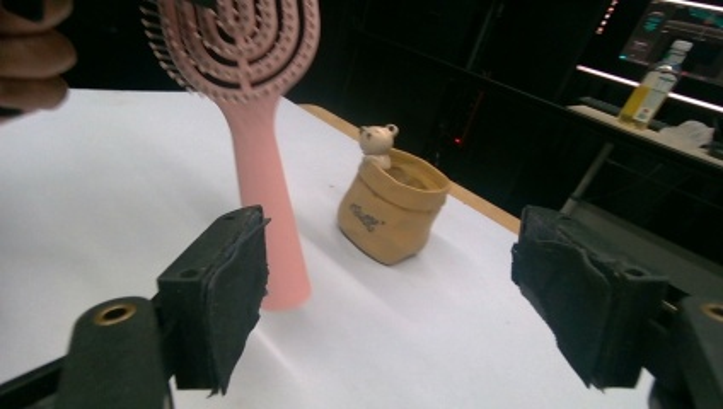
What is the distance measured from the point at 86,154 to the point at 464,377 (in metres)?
0.371

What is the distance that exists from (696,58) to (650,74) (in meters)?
0.331

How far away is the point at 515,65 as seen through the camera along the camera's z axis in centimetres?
152.5

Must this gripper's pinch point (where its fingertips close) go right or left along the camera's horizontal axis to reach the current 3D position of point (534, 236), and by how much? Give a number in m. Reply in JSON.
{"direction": "right", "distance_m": 0.033}

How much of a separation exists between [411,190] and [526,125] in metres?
1.572

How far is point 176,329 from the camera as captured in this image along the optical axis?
2.45 inches

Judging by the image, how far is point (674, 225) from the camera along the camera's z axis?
4.583 ft

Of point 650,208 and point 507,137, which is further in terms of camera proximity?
point 507,137

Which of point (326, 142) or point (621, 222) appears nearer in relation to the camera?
point (326, 142)

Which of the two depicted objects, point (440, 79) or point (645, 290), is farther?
point (440, 79)

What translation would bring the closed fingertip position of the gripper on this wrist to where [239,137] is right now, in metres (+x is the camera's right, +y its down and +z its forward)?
(-0.068, -0.040, 0.070)

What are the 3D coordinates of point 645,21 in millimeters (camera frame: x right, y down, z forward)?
(998, -643, 1291)

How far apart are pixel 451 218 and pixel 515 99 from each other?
80.9 cm

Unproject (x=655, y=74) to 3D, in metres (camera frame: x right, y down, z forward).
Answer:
(0.852, -0.377, 1.063)

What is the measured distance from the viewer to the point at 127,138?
38.4 cm

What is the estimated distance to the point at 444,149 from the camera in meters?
1.986

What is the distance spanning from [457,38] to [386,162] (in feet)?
5.437

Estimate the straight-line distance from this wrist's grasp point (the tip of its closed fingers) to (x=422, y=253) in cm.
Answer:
24.6

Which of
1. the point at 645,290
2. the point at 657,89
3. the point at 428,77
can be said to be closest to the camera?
the point at 645,290

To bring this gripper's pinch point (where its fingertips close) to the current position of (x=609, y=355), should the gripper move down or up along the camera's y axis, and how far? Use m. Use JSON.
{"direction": "down", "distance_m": 0.021}

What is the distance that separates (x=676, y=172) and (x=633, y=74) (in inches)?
15.93

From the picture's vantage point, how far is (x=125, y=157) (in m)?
0.353

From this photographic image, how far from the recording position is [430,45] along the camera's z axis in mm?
1814

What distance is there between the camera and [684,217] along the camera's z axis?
1378 mm

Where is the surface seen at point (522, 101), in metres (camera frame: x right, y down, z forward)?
(0.469, -0.298, 1.070)

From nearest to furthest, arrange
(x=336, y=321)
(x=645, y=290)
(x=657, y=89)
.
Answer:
(x=645, y=290), (x=336, y=321), (x=657, y=89)

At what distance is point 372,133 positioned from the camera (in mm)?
295
